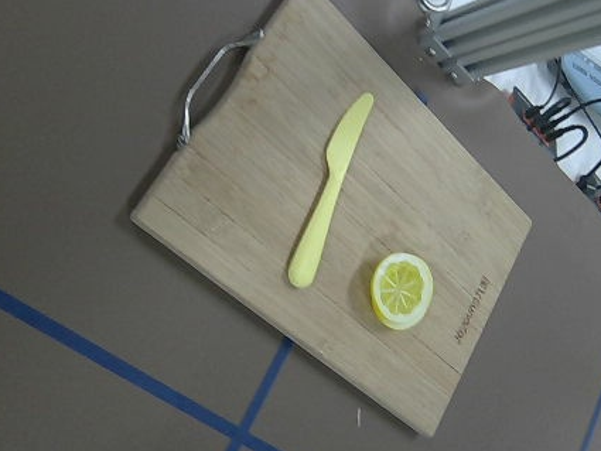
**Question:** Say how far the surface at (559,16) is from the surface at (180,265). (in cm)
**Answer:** About 33.9 cm.

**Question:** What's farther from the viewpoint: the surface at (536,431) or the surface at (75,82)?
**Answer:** The more distant is the surface at (536,431).

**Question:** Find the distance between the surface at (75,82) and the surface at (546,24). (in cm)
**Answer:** About 35.1 cm.

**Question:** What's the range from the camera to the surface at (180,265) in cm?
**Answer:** Looks like 48.6 cm.

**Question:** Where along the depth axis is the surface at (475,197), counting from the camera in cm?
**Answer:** It's roughly 62.2 cm from the lens.

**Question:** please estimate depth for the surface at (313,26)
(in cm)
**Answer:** That's 52.9 cm.

